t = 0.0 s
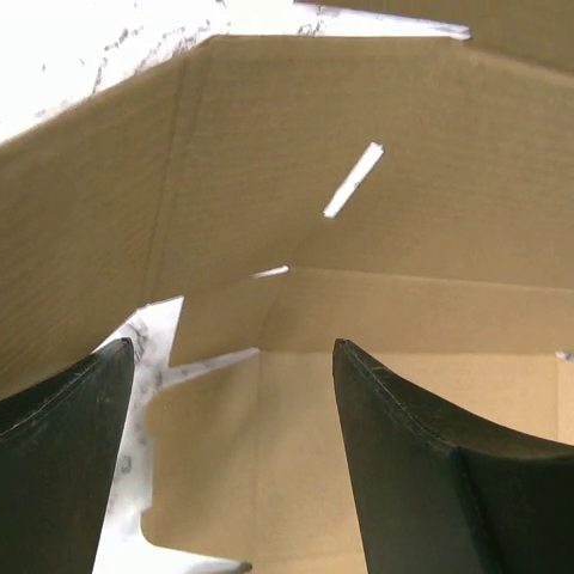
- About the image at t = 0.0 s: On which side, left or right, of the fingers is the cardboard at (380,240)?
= right
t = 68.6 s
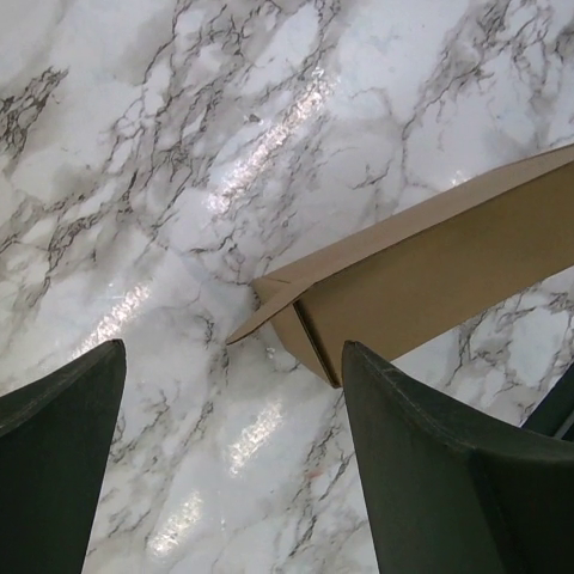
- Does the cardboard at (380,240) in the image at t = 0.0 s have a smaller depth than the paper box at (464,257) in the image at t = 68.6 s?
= yes
